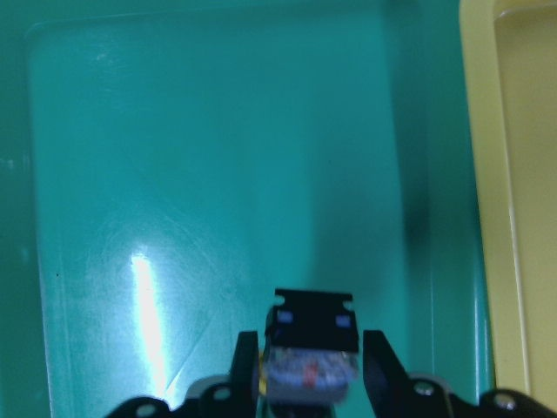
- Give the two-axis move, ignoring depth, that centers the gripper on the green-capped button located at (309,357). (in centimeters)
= 0.2 left, 1.2 up
